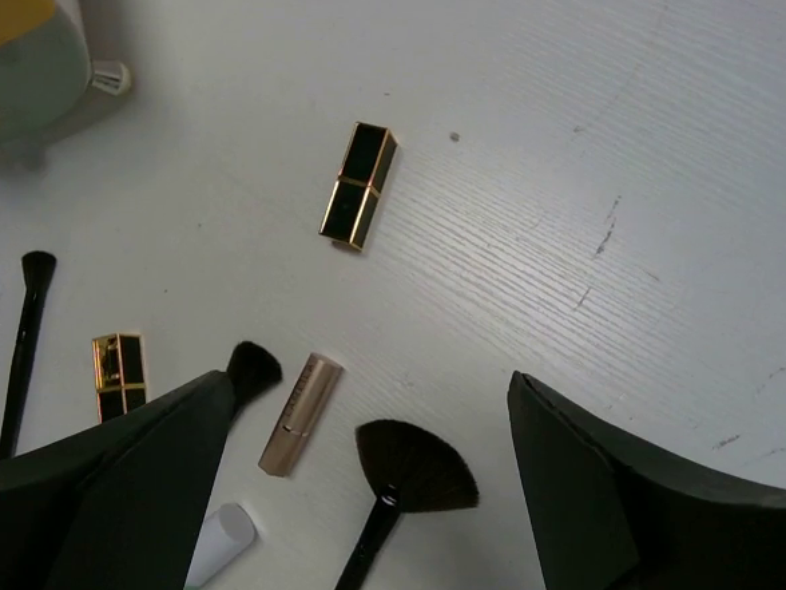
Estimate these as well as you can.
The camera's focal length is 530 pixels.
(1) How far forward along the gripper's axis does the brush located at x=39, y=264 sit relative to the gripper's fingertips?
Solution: 20.3 cm
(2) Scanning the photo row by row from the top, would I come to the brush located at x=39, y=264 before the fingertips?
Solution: Yes
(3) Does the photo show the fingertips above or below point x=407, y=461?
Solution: Above
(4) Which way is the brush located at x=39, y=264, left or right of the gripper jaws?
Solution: Left
